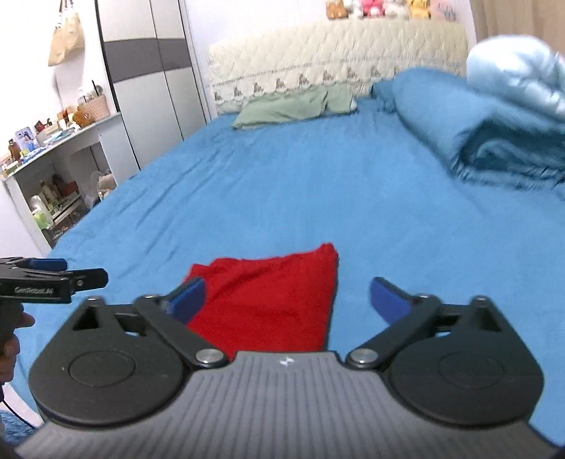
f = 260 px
How far does the surface at (x=298, y=99) lie from the point of view of this shot?
[A] 142.9 cm
[B] 1044.5 cm
[C] 277.3 cm
[D] 538.2 cm
[A] 142.9 cm
What depth does the camera see the surface at (x=138, y=168) at?
[A] 477.2 cm
[B] 124.9 cm
[C] 244.2 cm
[B] 124.9 cm
The surface at (x=355, y=93) is how far from the camera?
[A] 316.0 cm
[B] 145.1 cm
[B] 145.1 cm
between the surface at (x=123, y=284) and the surface at (x=92, y=305) which is further from camera
[A] the surface at (x=123, y=284)
[B] the surface at (x=92, y=305)
[A] the surface at (x=123, y=284)
Tell me the distance from the viewpoint to the surface at (x=484, y=166).
[A] 105.0 cm
[B] 73.7 cm
[C] 149.7 cm
[D] 51.7 cm
[D] 51.7 cm
What distance is the surface at (x=483, y=214) from the camera at?
[A] 48.5 cm
[B] 128.2 cm
[C] 78.8 cm
[D] 29.8 cm
[A] 48.5 cm
How far is the surface at (x=483, y=214) away from the surface at (x=484, y=166)?
[A] 6.9 cm
[B] 13.3 cm
[C] 25.4 cm
[D] 48.7 cm
[B] 13.3 cm
